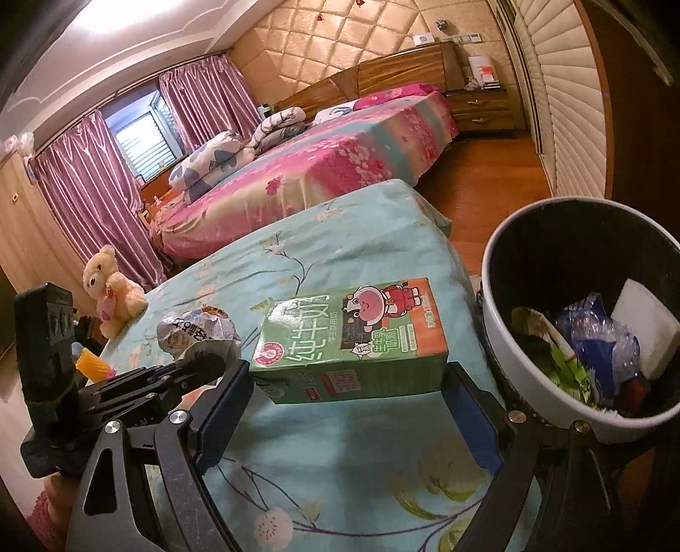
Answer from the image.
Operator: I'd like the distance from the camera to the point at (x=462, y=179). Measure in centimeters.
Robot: about 118.8 centimeters
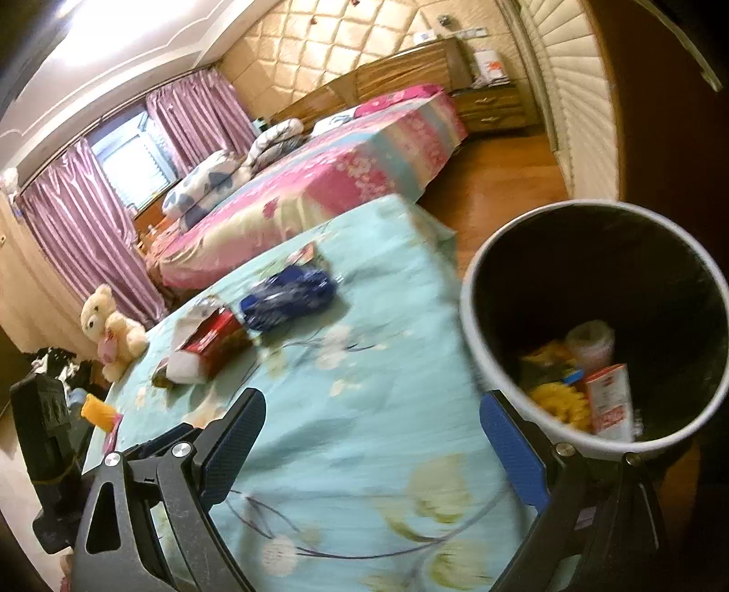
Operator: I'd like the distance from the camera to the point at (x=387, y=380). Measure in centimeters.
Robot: about 17.3 centimeters
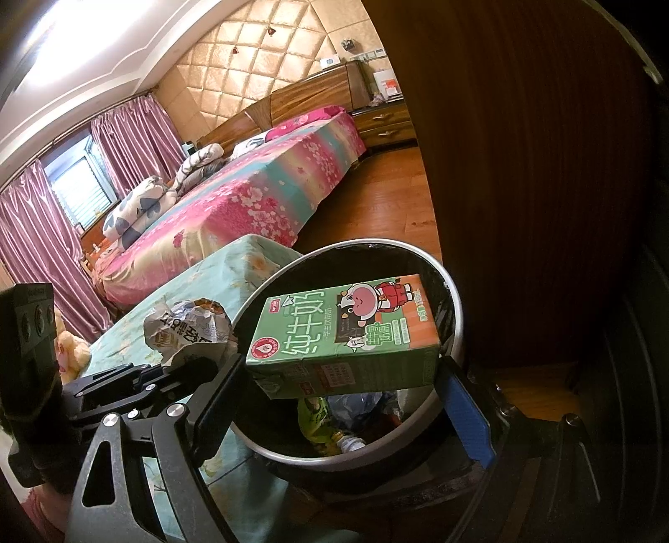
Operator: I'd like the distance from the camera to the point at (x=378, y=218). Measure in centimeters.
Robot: about 117.9 centimeters
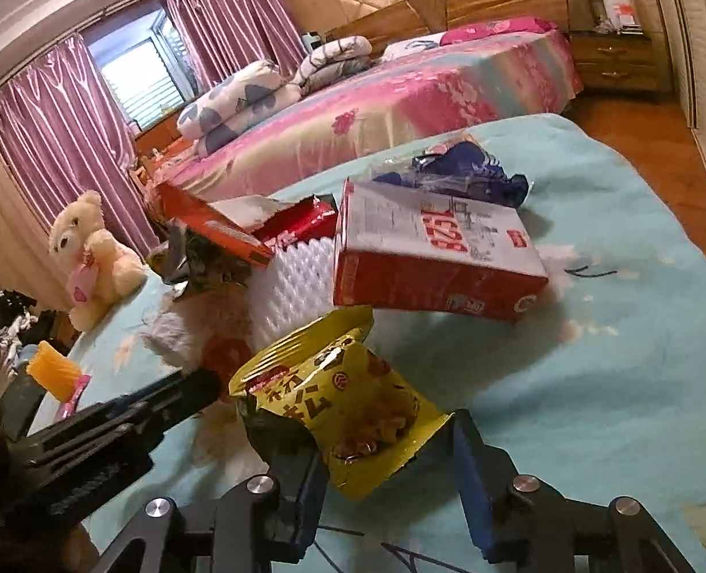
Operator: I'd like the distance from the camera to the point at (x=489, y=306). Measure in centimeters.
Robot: about 12.7 centimeters
